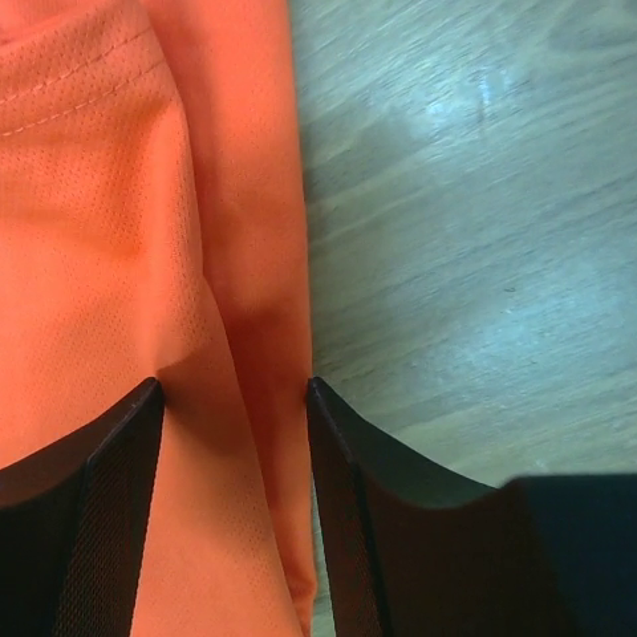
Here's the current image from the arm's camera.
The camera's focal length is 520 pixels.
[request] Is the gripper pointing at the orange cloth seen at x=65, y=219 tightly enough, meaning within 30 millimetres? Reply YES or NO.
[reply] NO
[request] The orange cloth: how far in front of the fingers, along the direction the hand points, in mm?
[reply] Approx. 39 millimetres.
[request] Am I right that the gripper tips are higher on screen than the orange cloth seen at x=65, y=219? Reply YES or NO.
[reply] NO.
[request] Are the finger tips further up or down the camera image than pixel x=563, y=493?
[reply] Up.
